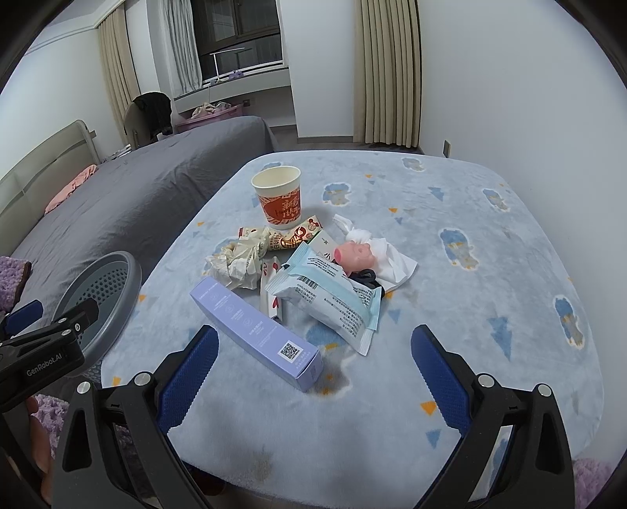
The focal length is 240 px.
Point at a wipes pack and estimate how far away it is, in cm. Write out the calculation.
Pixel: (316, 285)
Edges: (284, 263), (377, 325)
Span in the image = √((377 − 284)² + (325 − 263)²) = 112 px
Real span ≈ 11.2 cm
Depth = focal length × real span ÷ span in the image = 240 × 11.2 ÷ 112 = 24.0 cm
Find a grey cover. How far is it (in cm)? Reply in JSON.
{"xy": [142, 197], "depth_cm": 54.5}
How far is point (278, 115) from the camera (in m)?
2.284
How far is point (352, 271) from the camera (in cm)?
26.6
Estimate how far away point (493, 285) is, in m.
0.249
